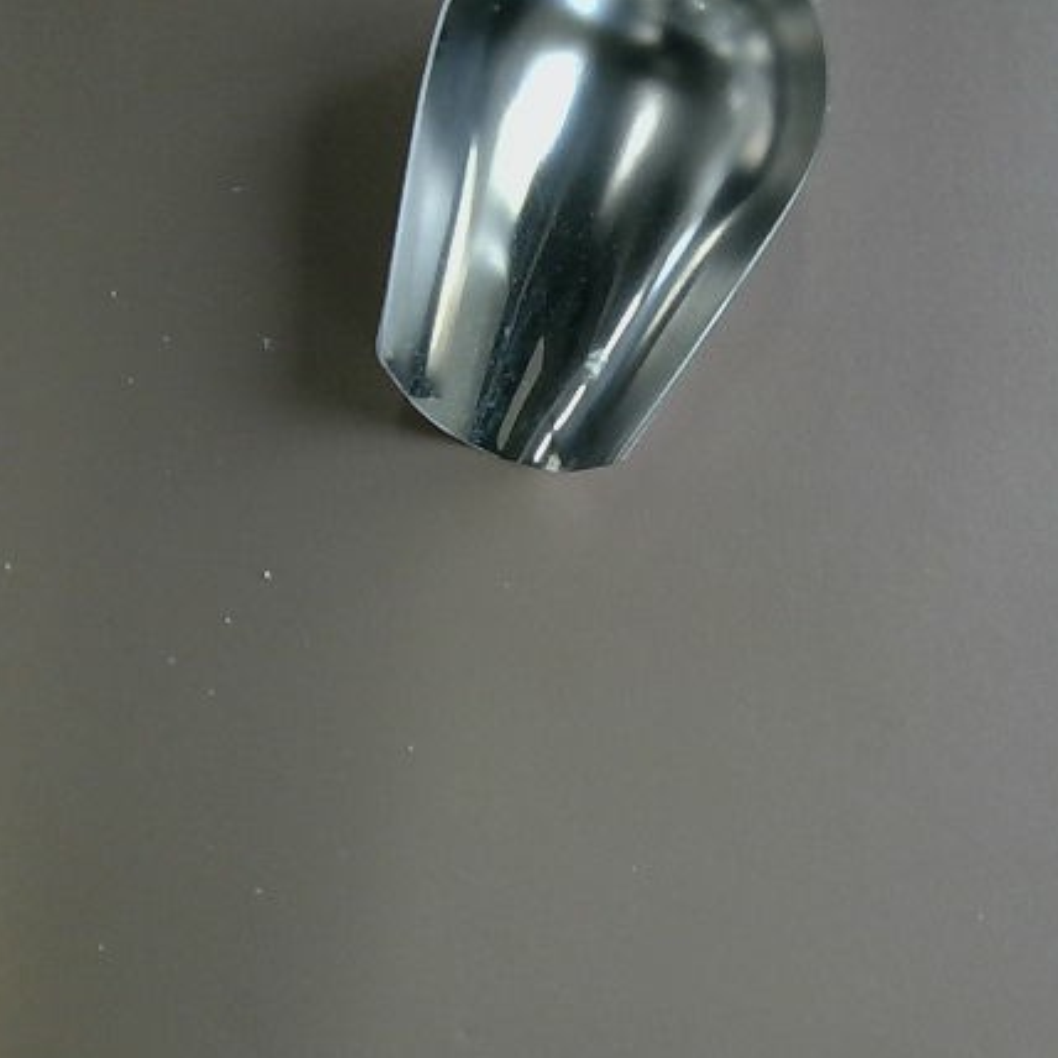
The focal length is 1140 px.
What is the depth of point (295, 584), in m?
0.316
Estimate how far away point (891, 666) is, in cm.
32.3
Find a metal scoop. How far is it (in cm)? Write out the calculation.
Pixel: (606, 174)
Edges: (411, 130), (793, 200)
Size in the image = √((793 − 411)² + (200 − 130)²) = 388 px
Real size ≈ 9.7 cm
Distance = focal length × real size ÷ size in the image = 1140 × 9.7 ÷ 388 = 28.5 cm
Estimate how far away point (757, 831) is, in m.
0.322
